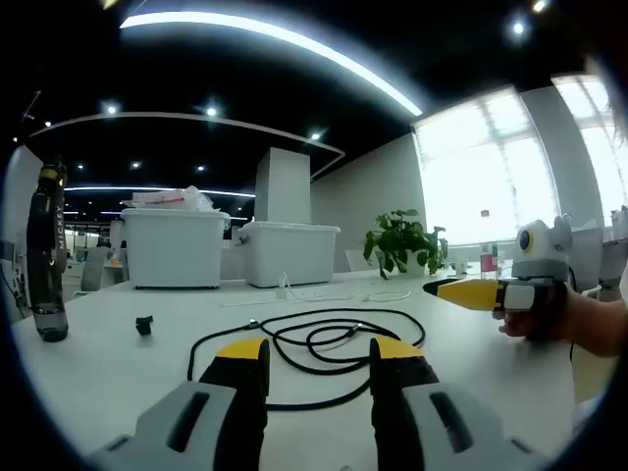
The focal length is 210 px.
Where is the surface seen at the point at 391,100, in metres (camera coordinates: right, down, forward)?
(1.012, -2.000, 2.374)

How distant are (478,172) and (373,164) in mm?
1851

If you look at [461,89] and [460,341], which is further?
[461,89]

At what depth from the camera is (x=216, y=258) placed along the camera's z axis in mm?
680

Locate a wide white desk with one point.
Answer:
[108, 368]

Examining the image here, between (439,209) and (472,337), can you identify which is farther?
(439,209)

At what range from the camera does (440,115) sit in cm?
211.9

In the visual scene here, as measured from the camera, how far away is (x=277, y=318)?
1.154 feet

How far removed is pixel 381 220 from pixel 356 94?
7.604ft

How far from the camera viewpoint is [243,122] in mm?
2529

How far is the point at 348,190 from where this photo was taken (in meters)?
3.865

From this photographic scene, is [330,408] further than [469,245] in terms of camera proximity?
No

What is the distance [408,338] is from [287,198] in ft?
10.429

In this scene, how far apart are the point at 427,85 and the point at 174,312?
319.0 cm

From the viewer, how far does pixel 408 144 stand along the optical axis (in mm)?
2689

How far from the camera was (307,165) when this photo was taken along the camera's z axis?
3557 mm

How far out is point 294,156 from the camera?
342.2 cm

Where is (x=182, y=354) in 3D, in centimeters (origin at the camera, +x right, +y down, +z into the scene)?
(-16.2, 13.4, 17.3)
